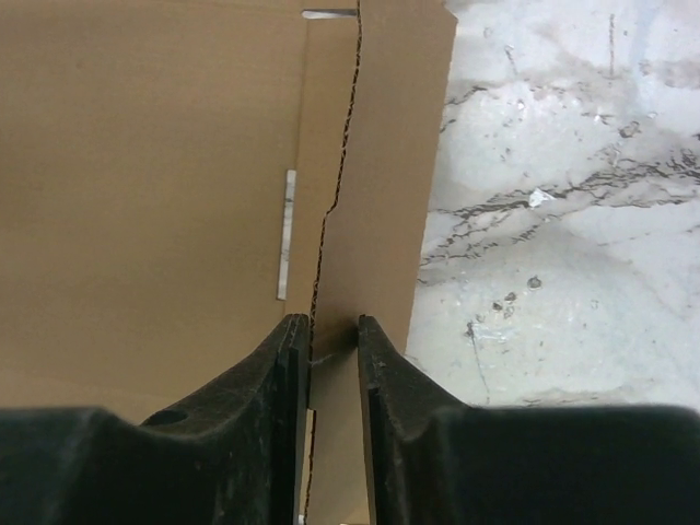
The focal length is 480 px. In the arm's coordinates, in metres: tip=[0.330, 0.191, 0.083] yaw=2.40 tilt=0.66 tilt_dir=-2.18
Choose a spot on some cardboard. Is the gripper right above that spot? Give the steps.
Cardboard: pixel (103, 125)
Going straight down, the gripper lands at: (333, 325)
Offset right in the image ≈ -0.110 m
Offset up in the image ≈ 0.066 m
Image right, in the arm's axes = (cos(yaw), sin(yaw)) = (cos(2.40), sin(2.40)) = (-0.737, 0.675)
Image up, in the arm's axes = (-sin(yaw), cos(yaw)) = (-0.675, -0.737)
Move = offset right × image right + offset up × image up = -0.110 × (-0.737, 0.675) + 0.066 × (-0.675, -0.737) = (0.037, -0.123) m
New position = tip + move = (0.330, 0.191) + (0.037, -0.123) = (0.367, 0.068) m
Length of the move = √(0.037² + (-0.123)²) = 0.128 m
Lined up (within 0.02 m)? 0.128 ≥ 0.02, so no
